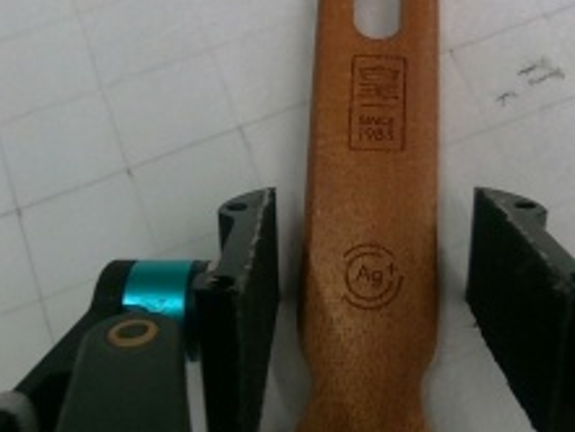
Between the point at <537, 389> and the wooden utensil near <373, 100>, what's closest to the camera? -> The point at <537, 389>.
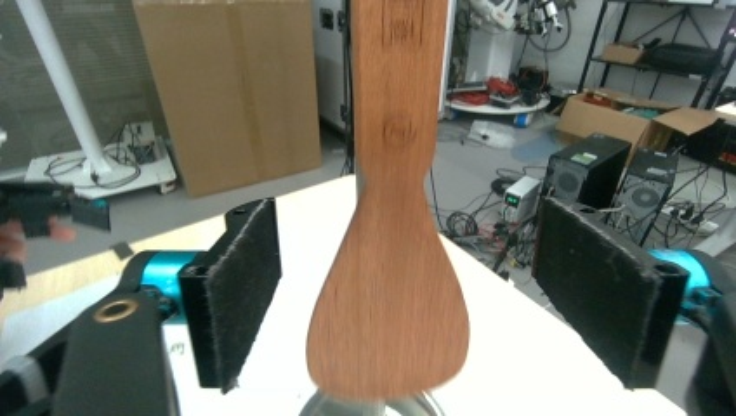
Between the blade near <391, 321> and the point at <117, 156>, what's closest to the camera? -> The blade near <391, 321>.
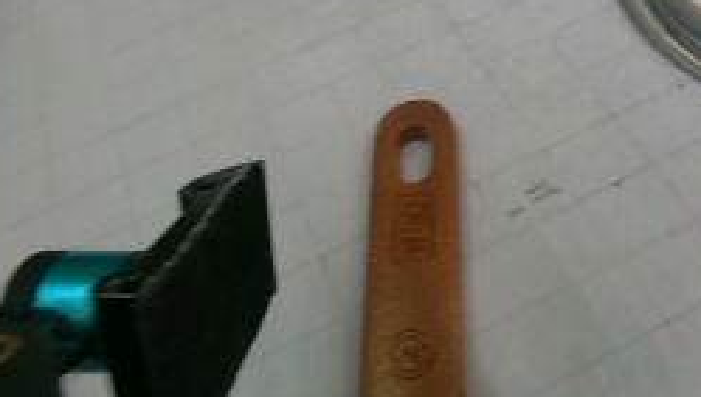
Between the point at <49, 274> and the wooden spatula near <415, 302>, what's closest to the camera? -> The point at <49, 274>.
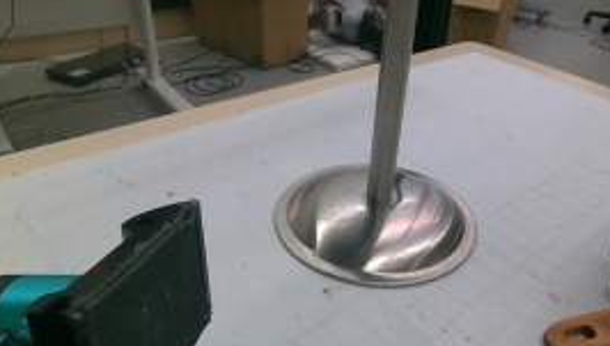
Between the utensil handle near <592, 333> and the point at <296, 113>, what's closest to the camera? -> The utensil handle near <592, 333>.
